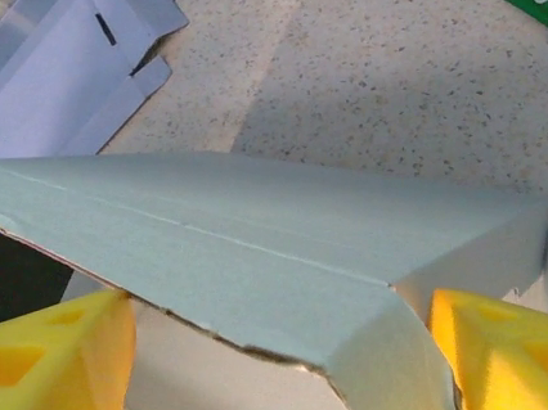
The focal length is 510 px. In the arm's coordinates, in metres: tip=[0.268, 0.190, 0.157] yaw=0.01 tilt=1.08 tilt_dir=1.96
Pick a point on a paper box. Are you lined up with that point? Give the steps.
Paper box: pixel (283, 279)
Spot straight below the gripper: (279, 318)
Offset right in the image ≈ 0.006 m
Offset up in the image ≈ 0.005 m
Image right, in the arm's axes = (cos(yaw), sin(yaw)) = (cos(0.01), sin(0.01)) = (1.000, 0.010)
Image up, in the arm's axes = (-sin(yaw), cos(yaw)) = (-0.010, 1.000)
Move = offset right · image right + offset up · image up = 0.006 · (1.000, 0.010) + 0.005 · (-0.010, 1.000) = (0.006, 0.005) m
Goal = tip + move = (0.268, 0.190) + (0.006, 0.005) = (0.274, 0.195) m
Length of the move = √(0.006² + 0.005²) = 0.008 m
Lined up (within 0.02 m)? 0.008 < 0.02, so yes
